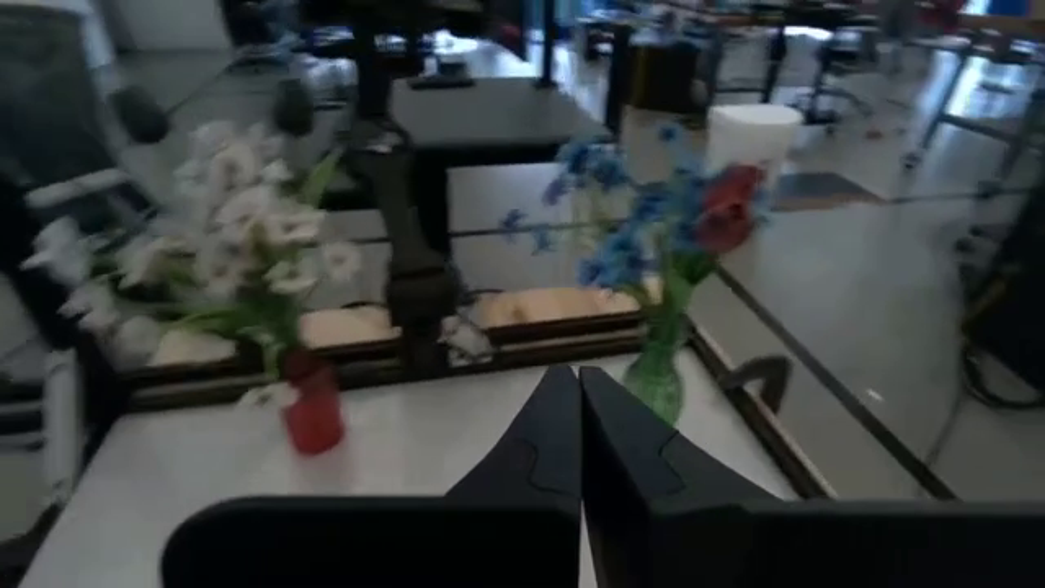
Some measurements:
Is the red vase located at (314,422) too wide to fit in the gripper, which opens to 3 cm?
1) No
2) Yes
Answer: 2
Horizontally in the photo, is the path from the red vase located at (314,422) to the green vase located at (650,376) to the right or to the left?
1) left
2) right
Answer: 2
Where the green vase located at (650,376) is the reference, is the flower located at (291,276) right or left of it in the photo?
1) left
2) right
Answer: 1
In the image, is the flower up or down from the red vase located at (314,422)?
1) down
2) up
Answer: 2
